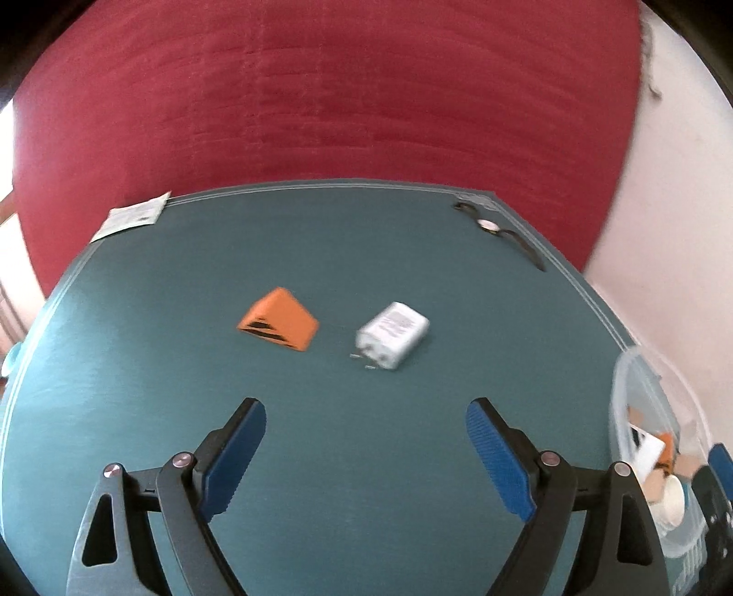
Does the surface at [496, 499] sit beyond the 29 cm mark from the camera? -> nope
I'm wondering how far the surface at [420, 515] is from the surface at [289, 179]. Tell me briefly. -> Approximately 50.6 cm.
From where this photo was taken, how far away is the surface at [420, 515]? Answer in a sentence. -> The surface at [420, 515] sits about 12.5 cm away.
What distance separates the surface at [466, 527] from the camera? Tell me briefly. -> Approximately 11.9 cm.
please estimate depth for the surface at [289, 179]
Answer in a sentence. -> The depth is 44.2 cm.
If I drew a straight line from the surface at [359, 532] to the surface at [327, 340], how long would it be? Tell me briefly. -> Around 13.2 cm, point to point.
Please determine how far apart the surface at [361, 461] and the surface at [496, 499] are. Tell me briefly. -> Straight line: 8.5 cm.
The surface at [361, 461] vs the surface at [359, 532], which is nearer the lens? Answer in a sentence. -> The nearer one is the surface at [359, 532].
